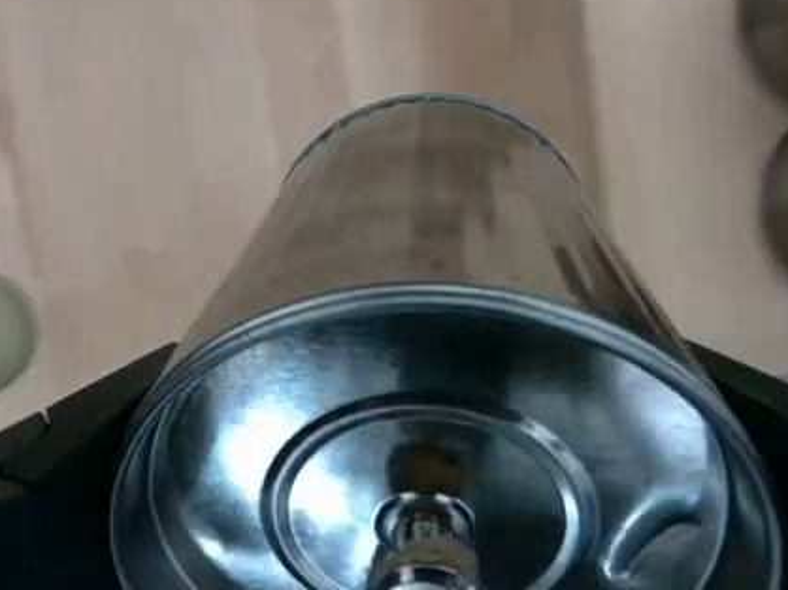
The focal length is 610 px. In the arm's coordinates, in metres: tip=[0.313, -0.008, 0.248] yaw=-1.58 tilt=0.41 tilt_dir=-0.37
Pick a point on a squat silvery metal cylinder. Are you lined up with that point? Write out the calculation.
Squat silvery metal cylinder: pixel (440, 385)
Spot straight below the gripper: (418, 358)
Error right in the image ≈ -0.007 m (as if seen from straight overhead; perspective puts the point's pixel right of the landing spot)
Error up in the image ≈ 0.002 m
Image right, in the arm's axes = (cos(yaw), sin(yaw)) = (cos(-1.58), sin(-1.58)) = (-0.009, -1.000)
Image up, in the arm's axes = (-sin(yaw), cos(yaw)) = (1.000, -0.009)
Move = error right × image right + error up × image up = -0.007 × (-0.009, -1.000) + 0.002 × (1.000, -0.009) = (0.002, 0.007) m
Target = tip + move = (0.313, -0.008) + (0.002, 0.007) = (0.315, -0.001) m
Distance to move = √(0.002² + 0.007²) = 0.007 m
Lined up (within 0.02 m)? 0.007 < 0.02, so yes
